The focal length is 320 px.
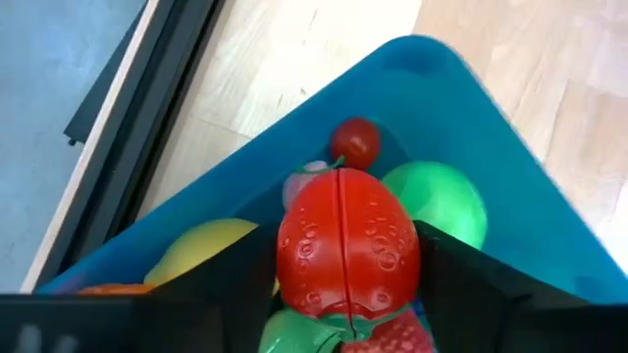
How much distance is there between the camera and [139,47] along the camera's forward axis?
5.61 inches

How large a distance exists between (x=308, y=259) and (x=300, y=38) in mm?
128

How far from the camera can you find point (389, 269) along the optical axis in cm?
8.0

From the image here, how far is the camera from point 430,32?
0.17 meters

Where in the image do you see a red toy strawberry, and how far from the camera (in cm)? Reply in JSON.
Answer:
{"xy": [348, 246], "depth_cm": 8.1}

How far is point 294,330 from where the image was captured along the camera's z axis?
0.375 feet

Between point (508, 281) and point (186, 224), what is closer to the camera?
point (508, 281)

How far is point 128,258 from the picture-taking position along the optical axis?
106mm

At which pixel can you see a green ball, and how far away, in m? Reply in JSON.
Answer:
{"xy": [446, 200], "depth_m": 0.117}

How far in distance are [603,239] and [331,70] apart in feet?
0.57

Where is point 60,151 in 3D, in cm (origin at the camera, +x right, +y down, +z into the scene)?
(-77.0, -8.4, 94.3)

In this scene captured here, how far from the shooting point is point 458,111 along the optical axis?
0.383 feet

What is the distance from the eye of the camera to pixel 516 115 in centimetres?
17.3

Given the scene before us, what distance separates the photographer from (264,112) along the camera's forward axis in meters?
0.16

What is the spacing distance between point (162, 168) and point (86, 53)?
3.585 ft

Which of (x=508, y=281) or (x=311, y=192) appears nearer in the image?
(x=508, y=281)

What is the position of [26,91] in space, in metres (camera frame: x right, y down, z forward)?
(-0.873, -0.264, 0.944)

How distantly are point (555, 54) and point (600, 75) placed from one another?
28 millimetres

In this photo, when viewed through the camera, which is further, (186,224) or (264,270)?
(186,224)
